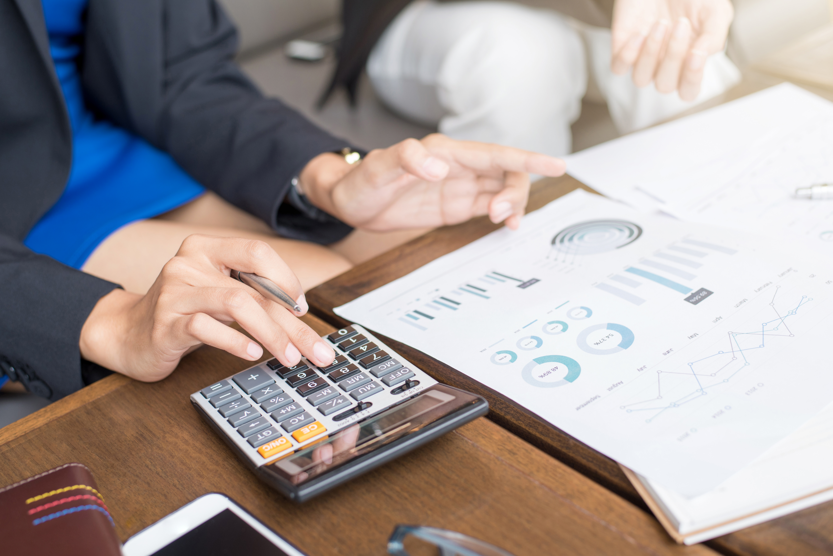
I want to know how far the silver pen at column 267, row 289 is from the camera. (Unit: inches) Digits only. 22.1
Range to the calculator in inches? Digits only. 20.0
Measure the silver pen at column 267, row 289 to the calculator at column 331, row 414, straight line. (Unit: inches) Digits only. 3.9
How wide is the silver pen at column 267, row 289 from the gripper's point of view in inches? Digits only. 0.4
